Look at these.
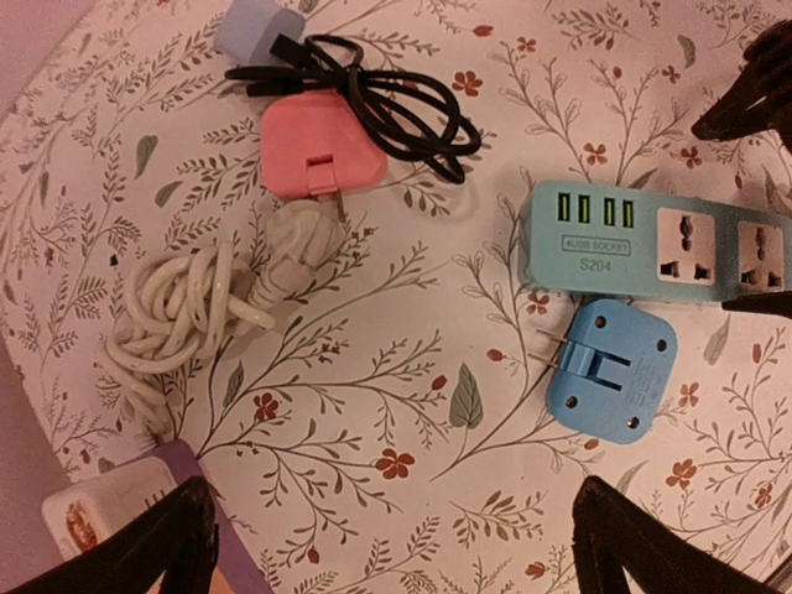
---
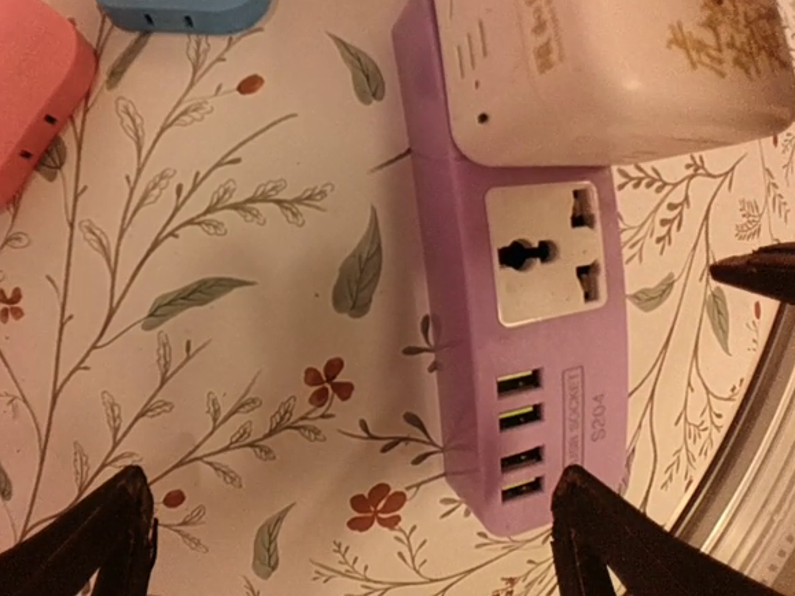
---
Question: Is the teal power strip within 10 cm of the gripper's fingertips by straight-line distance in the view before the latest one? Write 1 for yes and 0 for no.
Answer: 0

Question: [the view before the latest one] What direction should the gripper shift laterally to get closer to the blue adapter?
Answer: right

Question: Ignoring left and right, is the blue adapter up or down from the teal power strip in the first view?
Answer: down

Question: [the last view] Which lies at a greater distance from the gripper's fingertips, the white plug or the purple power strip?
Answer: white plug

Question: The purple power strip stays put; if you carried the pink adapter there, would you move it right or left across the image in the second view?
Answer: right

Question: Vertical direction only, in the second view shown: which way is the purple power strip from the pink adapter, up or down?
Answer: down

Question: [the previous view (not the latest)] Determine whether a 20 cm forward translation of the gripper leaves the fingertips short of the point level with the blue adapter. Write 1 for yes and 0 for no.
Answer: 0

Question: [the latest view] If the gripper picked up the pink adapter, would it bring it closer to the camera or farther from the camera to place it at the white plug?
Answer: closer

